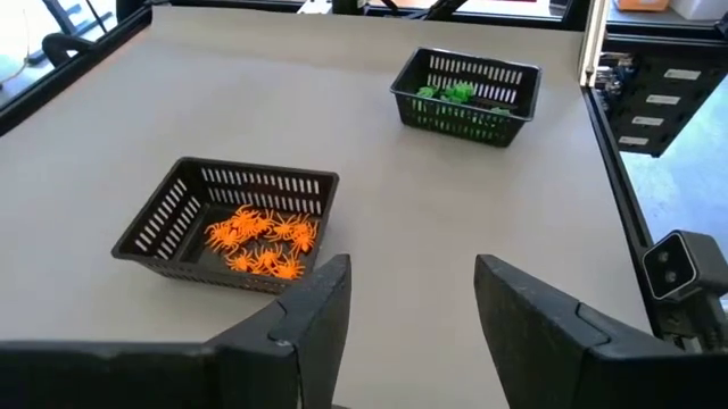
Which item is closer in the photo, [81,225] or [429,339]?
[429,339]

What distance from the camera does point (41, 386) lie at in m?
0.04

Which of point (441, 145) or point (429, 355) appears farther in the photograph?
point (441, 145)

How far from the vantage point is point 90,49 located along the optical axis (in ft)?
1.90

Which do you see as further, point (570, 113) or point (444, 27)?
point (444, 27)

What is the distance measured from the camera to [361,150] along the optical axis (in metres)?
0.44

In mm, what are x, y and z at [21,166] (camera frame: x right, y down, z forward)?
(-405, -49, 426)

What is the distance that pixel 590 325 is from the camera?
0.204 feet

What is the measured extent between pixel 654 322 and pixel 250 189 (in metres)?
0.37

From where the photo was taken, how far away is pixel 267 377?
2.00 inches

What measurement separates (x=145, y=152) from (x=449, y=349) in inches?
16.02

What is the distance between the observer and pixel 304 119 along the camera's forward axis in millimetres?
478

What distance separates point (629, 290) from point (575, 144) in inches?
7.64

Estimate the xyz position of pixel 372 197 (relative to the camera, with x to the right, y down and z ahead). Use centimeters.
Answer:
(0.5, -1.2, 39.3)

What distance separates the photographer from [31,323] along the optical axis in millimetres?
305

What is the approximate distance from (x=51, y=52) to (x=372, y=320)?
660 mm

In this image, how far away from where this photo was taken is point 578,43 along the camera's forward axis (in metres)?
0.55
